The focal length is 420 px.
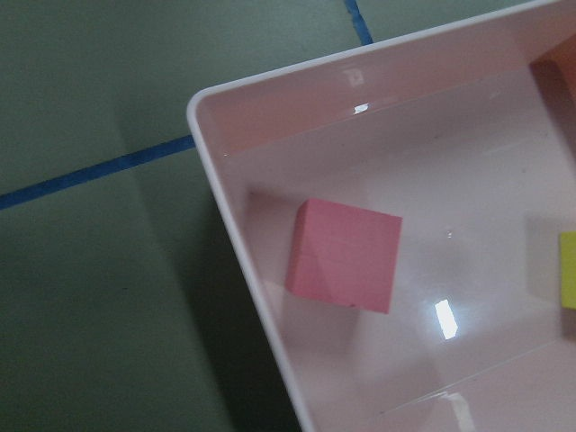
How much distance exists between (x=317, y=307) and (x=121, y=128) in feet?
0.66

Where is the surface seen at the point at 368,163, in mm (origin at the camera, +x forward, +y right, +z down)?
(332, 64, -44)

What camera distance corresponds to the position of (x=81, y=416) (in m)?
0.29

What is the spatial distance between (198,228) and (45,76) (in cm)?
16.3

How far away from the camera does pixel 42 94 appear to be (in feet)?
1.02

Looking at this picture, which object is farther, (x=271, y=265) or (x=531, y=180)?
(x=531, y=180)

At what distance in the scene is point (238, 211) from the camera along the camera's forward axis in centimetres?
31.5

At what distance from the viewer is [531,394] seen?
32.4cm

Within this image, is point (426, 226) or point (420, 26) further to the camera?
point (420, 26)

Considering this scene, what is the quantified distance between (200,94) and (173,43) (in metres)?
0.14

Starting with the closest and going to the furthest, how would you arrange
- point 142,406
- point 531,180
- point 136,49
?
point 142,406, point 136,49, point 531,180

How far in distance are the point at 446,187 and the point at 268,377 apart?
0.20 meters

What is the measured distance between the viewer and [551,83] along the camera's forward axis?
1.176 ft

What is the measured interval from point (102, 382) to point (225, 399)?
8.8 cm

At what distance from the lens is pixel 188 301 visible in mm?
307

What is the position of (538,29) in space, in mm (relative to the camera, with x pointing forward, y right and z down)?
(291, 175, -132)

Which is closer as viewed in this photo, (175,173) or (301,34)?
(175,173)

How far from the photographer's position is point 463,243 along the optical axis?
33.3cm

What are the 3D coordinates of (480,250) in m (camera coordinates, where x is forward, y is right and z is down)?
(0.334, 0.153, 0.026)

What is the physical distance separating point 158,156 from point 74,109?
0.07m

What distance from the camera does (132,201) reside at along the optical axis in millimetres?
311

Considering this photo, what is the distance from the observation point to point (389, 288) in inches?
10.35

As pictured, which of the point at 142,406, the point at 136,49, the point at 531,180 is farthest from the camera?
the point at 531,180
